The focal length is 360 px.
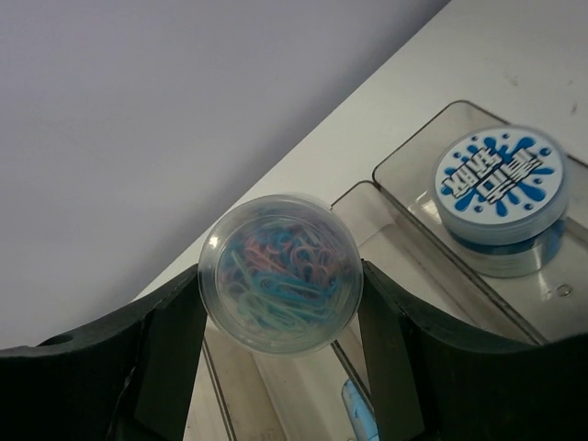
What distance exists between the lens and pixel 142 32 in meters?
0.285

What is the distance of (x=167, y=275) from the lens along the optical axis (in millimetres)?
398

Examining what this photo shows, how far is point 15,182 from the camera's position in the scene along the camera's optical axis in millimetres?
308

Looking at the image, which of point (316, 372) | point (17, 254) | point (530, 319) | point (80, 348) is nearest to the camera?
point (80, 348)

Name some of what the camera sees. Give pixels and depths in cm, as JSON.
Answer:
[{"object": "stepped brown-tinted trays", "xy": [397, 158], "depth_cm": 23.4}, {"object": "blue-patterned jar", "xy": [501, 187], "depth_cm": 17.8}]

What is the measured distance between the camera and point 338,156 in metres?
0.345

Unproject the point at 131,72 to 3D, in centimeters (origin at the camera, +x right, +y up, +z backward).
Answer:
(-13.6, 12.5, -29.7)

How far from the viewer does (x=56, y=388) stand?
0.177 feet

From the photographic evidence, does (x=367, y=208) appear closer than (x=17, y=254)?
Yes

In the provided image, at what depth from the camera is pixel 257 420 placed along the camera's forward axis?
24.1cm

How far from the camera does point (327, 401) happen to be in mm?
243

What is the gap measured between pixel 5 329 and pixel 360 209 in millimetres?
405

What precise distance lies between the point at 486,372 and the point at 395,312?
0.043 metres

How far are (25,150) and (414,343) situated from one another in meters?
0.344

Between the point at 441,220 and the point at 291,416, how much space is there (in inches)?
6.56

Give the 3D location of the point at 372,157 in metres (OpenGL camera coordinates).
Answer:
(0.068, 0.058, -0.324)

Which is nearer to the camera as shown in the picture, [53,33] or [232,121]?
[53,33]

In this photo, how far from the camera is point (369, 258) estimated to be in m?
0.276
